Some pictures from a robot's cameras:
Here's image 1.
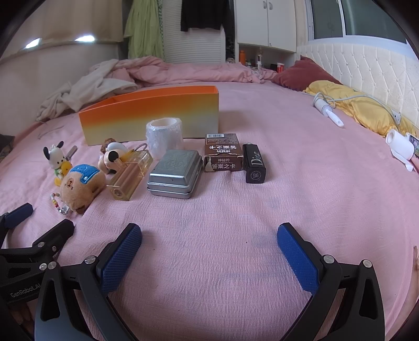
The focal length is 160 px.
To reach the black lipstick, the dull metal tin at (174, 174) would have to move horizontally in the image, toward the right.
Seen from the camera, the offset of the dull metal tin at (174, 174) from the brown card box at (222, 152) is 1.6 inches left, 0.9 inches down and 1.2 inches back.
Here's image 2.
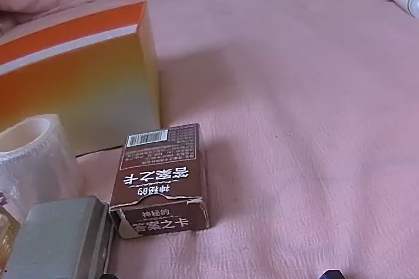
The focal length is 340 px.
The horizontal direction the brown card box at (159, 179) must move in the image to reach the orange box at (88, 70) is left.
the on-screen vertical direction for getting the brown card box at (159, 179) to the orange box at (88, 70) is up
